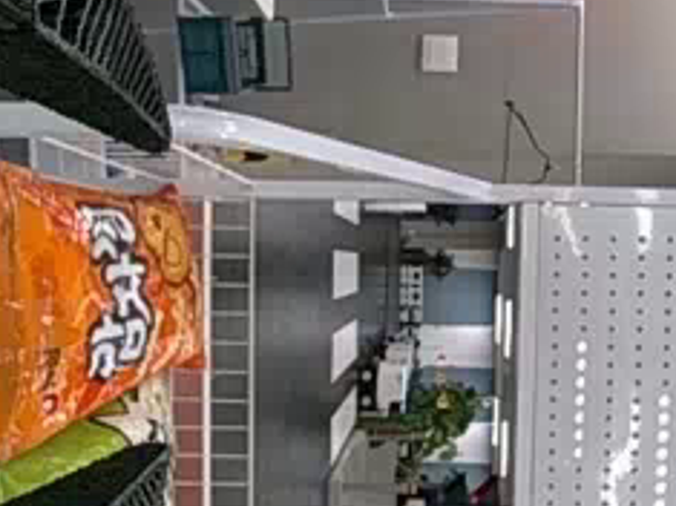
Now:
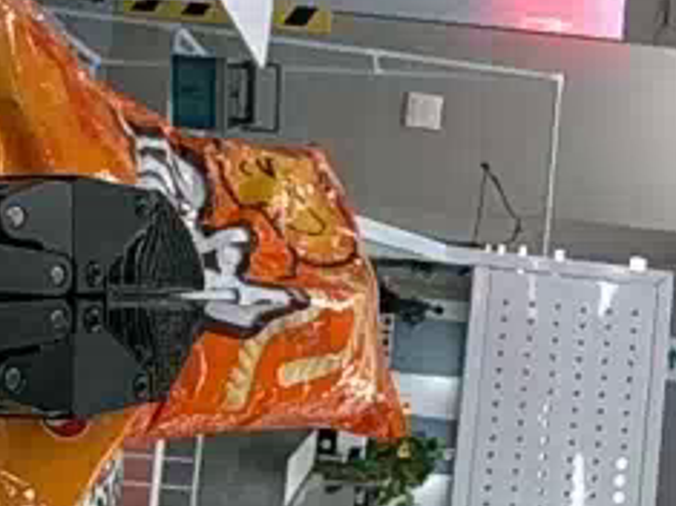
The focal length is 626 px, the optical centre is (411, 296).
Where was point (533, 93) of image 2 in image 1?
[553, 22]
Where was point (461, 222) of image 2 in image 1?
[489, 165]
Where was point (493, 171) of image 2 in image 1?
[517, 108]
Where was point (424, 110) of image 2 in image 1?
[439, 52]
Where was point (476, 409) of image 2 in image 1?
[534, 353]
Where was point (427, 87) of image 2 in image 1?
[440, 27]
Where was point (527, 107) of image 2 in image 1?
[548, 38]
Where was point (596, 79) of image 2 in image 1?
[620, 0]
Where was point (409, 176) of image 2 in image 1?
[430, 123]
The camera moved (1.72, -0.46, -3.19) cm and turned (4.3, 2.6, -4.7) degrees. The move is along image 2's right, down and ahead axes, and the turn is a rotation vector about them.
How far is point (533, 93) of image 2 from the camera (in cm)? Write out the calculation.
Match in image 1: (553, 22)
Lens distortion: small
Corrected for the turn = (553, 22) rotated by (-4.3, -2.6, 4.7) degrees = (539, 89)
Parallax in x = 539 - 533 = 6 px, too small to triangulate
Estimated depth: about 221.8 cm
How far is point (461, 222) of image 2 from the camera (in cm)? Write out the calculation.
Match in image 1: (489, 165)
Lens distortion: small
Corrected for the turn = (489, 165) rotated by (-4.3, -2.6, 4.7) degrees = (468, 219)
Parallax in x = 468 - 461 = 7 px, too small to triangulate
Estimated depth: about 225.2 cm
